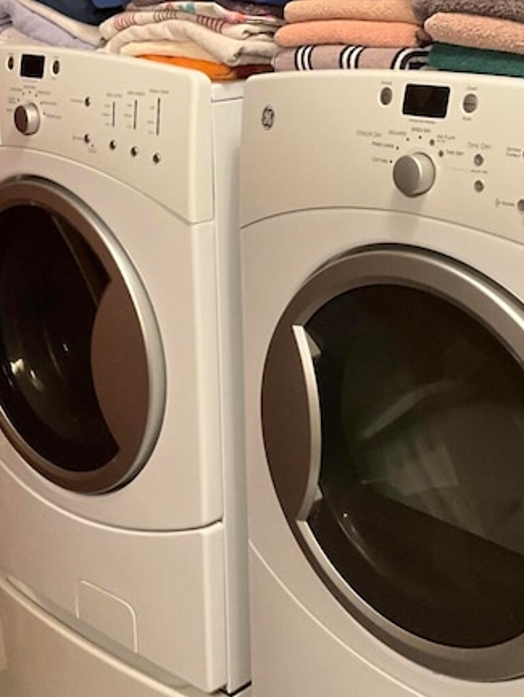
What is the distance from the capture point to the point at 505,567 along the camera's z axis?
119 centimetres

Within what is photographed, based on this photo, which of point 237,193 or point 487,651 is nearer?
point 487,651

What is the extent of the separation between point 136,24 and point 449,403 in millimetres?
716

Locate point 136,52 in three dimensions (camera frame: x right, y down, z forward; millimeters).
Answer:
(-175, -413, 1587)

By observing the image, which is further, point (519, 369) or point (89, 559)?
point (89, 559)

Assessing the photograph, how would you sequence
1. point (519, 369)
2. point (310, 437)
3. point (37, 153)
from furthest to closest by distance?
point (37, 153) → point (310, 437) → point (519, 369)

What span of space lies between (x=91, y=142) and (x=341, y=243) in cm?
42

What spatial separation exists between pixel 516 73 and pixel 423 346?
30 centimetres

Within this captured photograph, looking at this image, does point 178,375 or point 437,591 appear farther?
point 178,375

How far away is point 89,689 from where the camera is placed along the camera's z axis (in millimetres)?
1786

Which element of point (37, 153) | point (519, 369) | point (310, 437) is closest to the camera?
point (519, 369)

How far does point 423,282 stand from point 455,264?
1.5 inches

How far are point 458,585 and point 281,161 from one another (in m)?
0.50

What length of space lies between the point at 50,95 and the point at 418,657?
0.85 metres

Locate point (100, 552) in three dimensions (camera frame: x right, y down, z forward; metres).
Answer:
(-0.23, 0.30, 1.68)

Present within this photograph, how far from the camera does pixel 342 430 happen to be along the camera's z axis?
1318 millimetres

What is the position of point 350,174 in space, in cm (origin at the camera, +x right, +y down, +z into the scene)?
(9, -18, 121)

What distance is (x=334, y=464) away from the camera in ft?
4.37

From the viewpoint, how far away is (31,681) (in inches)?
75.7

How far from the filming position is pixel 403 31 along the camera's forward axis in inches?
51.5

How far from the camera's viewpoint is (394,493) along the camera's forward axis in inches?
51.1

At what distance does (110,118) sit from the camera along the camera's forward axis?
1.45 meters

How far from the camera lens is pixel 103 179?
147 cm
